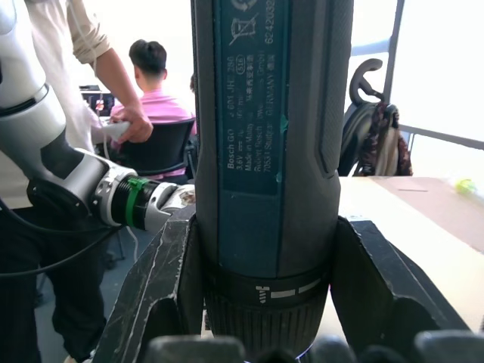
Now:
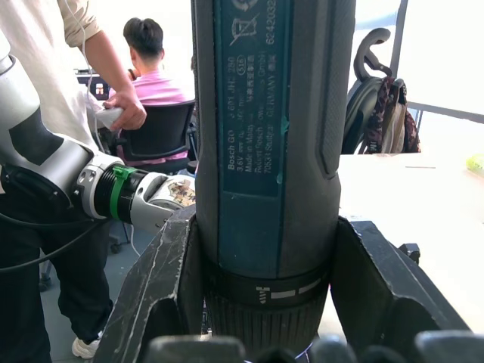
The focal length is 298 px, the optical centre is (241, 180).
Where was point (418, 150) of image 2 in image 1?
[410, 173]
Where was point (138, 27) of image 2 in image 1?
[142, 47]
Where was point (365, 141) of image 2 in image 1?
[360, 163]
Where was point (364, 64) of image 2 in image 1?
[359, 90]
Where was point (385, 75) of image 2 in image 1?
[378, 100]
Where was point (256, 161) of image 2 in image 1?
moved
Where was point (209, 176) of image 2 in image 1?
on the gripper
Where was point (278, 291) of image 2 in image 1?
moved
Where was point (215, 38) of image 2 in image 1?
on the gripper
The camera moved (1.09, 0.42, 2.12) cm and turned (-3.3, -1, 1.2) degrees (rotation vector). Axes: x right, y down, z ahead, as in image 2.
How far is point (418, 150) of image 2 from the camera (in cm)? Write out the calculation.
In image 1: (410, 173)
Lens distortion: small
With the camera's turn undone = (410, 173) rotated by (3.3, 1, -1.2) degrees = (417, 152)
Disparity in y = 152 − 150 = 2 px, too small to triangulate
Depth ≈ 92.8 cm
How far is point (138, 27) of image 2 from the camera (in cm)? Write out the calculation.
In image 1: (142, 47)
Lens distortion: small
With the camera's turn undone = (142, 47) rotated by (3.3, 1, -1.2) degrees = (142, 29)
Disparity in x = 142 − 138 = 4 px, too small to triangulate
Depth ≈ 124.8 cm
